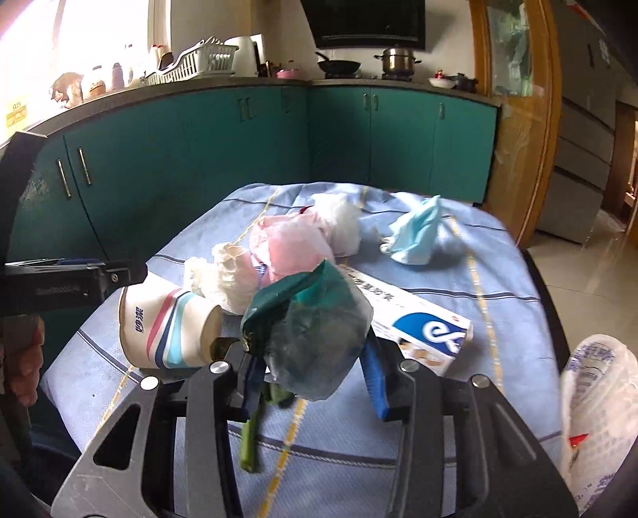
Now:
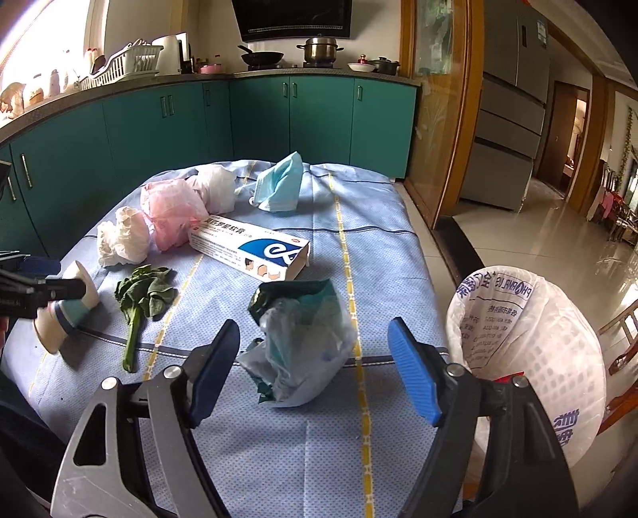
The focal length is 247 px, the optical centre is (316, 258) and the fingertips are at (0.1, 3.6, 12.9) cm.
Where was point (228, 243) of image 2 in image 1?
[377, 315]
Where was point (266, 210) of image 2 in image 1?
[400, 262]
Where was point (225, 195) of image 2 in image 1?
[352, 237]
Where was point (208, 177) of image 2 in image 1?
[333, 213]
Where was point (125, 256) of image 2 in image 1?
[227, 308]
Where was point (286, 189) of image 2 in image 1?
[426, 241]
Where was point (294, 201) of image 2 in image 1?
[429, 252]
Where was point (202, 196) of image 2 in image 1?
[326, 237]
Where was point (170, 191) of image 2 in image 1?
[294, 233]
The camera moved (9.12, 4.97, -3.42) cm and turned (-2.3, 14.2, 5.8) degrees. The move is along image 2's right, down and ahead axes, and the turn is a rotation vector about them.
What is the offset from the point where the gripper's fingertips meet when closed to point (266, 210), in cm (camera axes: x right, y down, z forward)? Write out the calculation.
Match in image 1: (400, 262)
Lens distortion: small
Without the rotation = (400, 262) rotated by (2.3, -14.2, -5.8) degrees = (335, 247)
Disparity in x = 335 - 266 = 69 px
Pixels from centre = 335 - 316 = 19 px
Depth = (focal length * move right - pixels from centre * move ahead) / disparity = (247 * 9.12 - 19 * (-3.42)) / 69 = (2252.64 - (-64.98)) / 69 = 2317.62 / 69 = 33.6 cm
Right of the camera ~ -7.0 cm
Down from the camera ~ -6.7 cm
From the fingertips = (right, down, depth) - fingertips = (-7.0, -6.7, 33.6) - (0.1, 3.6, 12.9) = (-7.1, -10.3, 20.7) cm
Is that point where the fingertips would close? no
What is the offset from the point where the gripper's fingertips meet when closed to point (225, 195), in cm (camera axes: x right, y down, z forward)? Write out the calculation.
Match in image 1: (352, 237)
Lens distortion: too large to triangulate
Estimated depth ~ 31.0 cm
Right of the camera ~ -12.2 cm
Down from the camera ~ -8.5 cm
From the fingertips = (right, down, depth) - fingertips = (-12.2, -8.5, 31.0) - (0.1, 3.6, 12.9) = (-12.3, -12.1, 18.1) cm
Is that point where the fingertips would close? no
